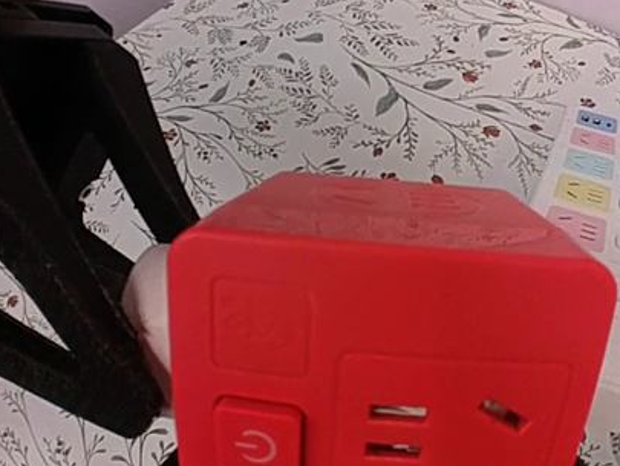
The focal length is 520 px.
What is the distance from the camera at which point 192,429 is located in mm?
69

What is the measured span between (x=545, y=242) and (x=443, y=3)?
21.98 inches

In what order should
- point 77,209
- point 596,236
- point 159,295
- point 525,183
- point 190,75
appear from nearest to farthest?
point 159,295, point 77,209, point 596,236, point 525,183, point 190,75

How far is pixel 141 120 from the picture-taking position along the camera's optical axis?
0.121m

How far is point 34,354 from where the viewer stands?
0.091 metres

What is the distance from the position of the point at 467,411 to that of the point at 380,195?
0.038m

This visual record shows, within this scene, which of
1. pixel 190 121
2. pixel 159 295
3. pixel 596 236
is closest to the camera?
pixel 159 295

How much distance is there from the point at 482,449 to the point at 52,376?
7.7 centimetres

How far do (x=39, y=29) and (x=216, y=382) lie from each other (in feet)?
0.304

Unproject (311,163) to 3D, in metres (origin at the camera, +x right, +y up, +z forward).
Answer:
(0.001, 0.057, 0.429)

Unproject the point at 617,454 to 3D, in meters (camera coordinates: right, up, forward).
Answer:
(0.189, -0.145, 0.270)

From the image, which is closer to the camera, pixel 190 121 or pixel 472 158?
pixel 472 158

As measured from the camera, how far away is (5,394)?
1.129 feet

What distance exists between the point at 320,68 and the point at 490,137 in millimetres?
182

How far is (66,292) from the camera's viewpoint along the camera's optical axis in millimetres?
83

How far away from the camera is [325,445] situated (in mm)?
65

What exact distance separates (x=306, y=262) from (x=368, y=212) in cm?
1.7

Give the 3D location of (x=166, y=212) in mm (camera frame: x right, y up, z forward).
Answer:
(-33, 4, 117)

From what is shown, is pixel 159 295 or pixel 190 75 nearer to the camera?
pixel 159 295

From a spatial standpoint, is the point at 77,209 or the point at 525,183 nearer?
the point at 77,209

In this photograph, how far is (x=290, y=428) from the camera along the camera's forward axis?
0.063m

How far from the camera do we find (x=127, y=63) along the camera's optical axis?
12.7 cm

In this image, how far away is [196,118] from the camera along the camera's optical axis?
47.8cm
